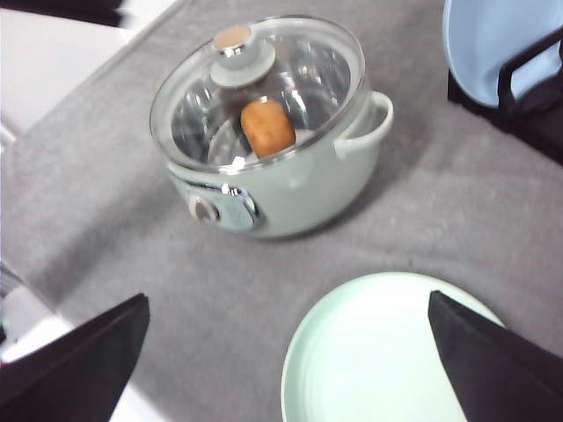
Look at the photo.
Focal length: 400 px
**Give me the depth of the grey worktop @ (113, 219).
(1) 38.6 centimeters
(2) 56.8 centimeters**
2

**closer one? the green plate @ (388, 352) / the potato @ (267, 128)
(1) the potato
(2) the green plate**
2

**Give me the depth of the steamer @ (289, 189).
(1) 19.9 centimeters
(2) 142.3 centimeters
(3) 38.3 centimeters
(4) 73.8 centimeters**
3

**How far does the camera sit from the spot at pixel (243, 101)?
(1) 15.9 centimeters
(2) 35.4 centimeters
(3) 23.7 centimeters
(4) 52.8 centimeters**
4

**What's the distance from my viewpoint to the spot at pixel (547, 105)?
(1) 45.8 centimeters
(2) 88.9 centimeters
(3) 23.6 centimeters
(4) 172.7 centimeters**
1

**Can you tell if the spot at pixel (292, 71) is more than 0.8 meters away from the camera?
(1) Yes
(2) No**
2

